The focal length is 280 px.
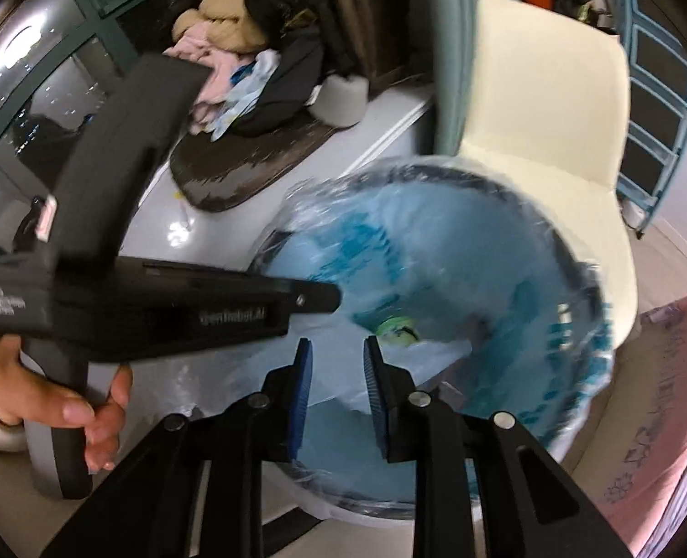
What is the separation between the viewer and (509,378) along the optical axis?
0.199m

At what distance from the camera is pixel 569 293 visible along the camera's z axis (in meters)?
0.144

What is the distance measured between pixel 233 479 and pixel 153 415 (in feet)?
1.129

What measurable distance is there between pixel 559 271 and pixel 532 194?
411mm

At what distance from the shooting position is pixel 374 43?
1.020 feet

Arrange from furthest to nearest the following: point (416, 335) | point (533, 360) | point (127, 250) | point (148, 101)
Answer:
point (127, 250) > point (416, 335) > point (533, 360) > point (148, 101)

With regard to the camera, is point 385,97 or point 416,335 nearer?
point 416,335

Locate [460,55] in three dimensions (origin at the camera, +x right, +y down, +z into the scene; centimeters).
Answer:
(18.7, -35.0, 30.4)

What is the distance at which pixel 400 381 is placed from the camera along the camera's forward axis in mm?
89

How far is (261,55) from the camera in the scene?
358mm

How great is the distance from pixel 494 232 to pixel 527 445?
18.5 cm

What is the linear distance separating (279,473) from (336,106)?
44.2cm

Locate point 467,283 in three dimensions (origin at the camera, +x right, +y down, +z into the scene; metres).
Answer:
(0.134, 0.004, 0.281)

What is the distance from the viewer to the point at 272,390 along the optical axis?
0.269 feet

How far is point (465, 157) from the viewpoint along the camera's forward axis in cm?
52.2

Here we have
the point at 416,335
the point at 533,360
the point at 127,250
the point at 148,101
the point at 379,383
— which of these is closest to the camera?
the point at 148,101

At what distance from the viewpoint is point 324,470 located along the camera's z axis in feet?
0.428

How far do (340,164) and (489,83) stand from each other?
0.366 metres

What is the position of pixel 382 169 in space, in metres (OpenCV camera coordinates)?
(0.031, -0.085, 0.204)

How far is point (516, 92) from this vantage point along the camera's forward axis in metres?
0.384

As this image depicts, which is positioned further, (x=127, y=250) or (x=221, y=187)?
(x=127, y=250)

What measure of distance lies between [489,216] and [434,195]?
0.157ft

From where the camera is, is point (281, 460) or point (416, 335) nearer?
point (281, 460)
